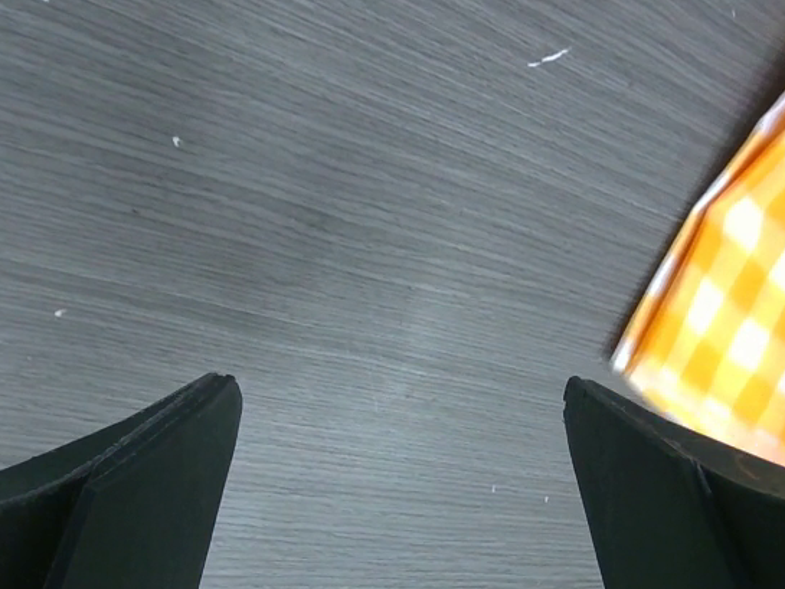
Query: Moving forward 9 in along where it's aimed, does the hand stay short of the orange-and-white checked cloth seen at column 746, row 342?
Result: no
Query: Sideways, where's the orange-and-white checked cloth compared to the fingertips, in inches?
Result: right 7.7
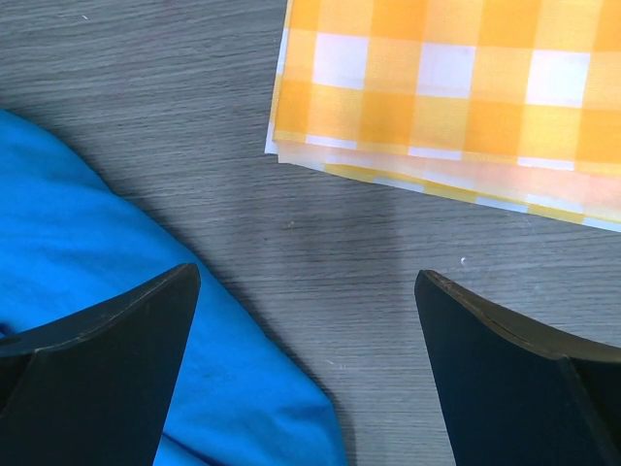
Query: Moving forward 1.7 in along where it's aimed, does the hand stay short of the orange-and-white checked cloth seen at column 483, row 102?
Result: yes
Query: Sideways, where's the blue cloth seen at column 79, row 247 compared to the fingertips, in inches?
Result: left 4.9
